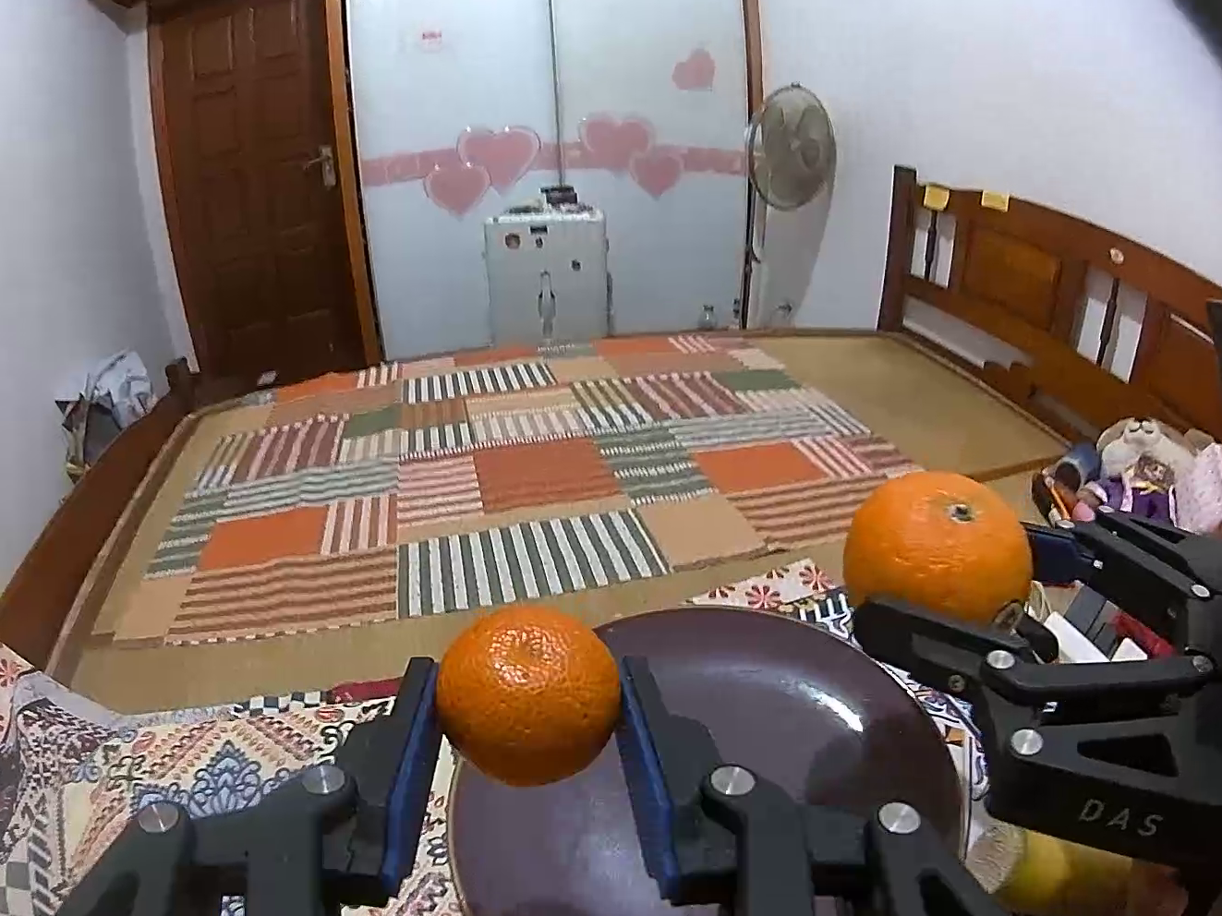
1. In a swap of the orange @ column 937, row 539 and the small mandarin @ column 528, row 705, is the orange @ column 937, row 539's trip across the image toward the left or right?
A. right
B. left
B.
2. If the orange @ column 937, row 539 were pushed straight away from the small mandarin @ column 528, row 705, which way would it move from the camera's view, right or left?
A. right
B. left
A.
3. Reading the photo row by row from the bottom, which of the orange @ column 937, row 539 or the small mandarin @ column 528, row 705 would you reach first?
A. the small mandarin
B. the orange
A.
